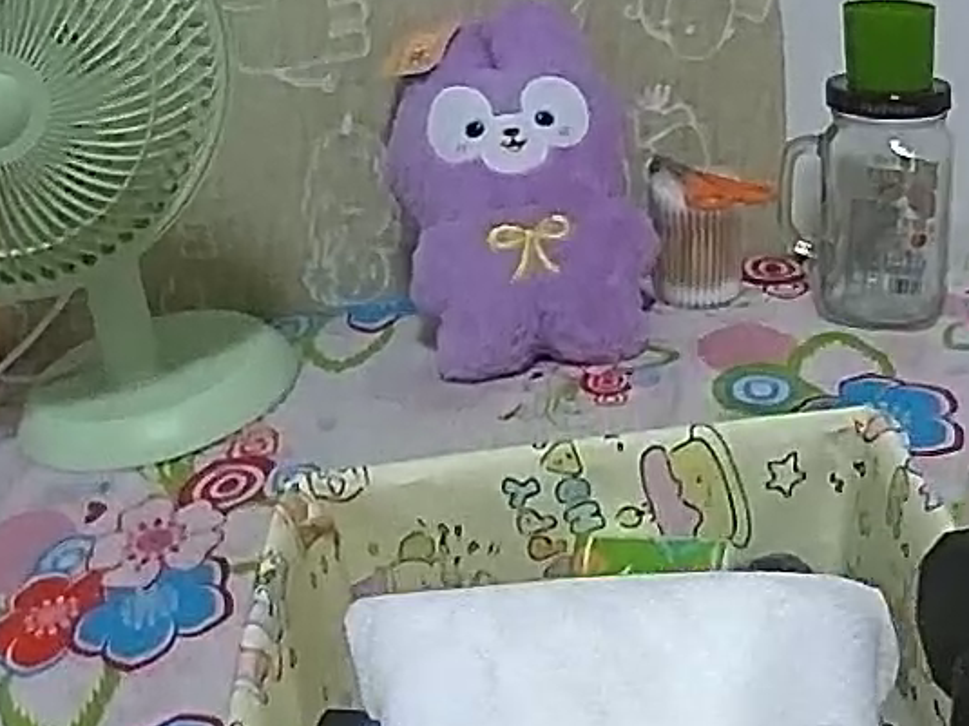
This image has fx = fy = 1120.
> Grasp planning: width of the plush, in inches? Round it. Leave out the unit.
5
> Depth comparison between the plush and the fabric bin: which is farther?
plush
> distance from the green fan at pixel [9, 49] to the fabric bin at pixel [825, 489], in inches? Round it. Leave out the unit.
15
